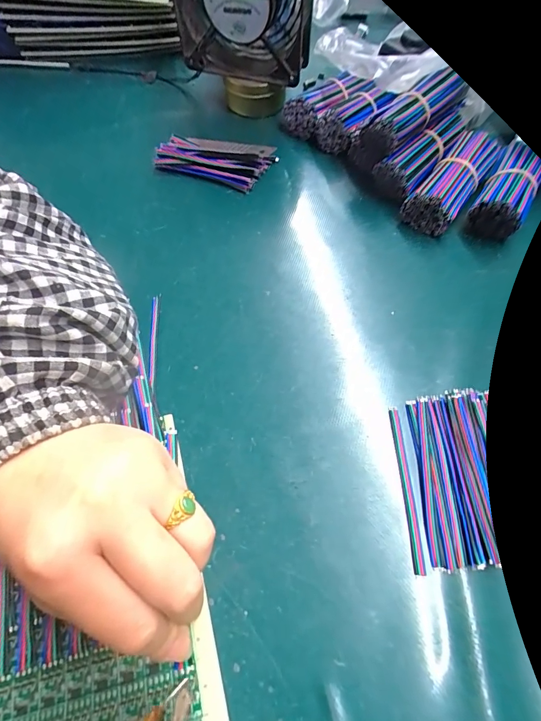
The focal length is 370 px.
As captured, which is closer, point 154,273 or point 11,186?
point 11,186

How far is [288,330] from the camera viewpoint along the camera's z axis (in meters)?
0.276

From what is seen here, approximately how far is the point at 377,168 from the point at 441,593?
0.311m

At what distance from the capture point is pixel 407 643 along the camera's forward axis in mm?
191

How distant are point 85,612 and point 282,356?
181mm

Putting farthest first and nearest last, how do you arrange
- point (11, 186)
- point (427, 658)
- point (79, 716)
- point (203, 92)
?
point (203, 92) > point (11, 186) > point (427, 658) > point (79, 716)

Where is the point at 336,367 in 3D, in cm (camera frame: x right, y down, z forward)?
(4.7, 0.5, 26.1)

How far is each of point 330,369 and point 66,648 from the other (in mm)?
212

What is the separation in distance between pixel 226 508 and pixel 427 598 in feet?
0.398

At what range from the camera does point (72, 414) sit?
0.579 feet

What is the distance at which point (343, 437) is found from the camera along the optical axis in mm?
239

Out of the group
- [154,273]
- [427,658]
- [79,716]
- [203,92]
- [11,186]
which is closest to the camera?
[79,716]

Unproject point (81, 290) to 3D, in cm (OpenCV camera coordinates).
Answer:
(-10.9, -4.1, 21.3)

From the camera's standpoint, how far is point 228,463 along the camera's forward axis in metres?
0.235

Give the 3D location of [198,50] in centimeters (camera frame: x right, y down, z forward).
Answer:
(-6.9, -29.7, 35.3)

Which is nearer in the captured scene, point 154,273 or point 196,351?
point 196,351

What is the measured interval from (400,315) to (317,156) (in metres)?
0.192

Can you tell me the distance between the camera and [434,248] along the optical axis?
1.010 ft

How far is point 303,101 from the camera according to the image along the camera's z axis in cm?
33.6

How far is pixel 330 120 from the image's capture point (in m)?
0.330

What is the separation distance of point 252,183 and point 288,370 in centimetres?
18.8

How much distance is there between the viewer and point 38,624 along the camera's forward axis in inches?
7.34

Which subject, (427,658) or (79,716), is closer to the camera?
(79,716)
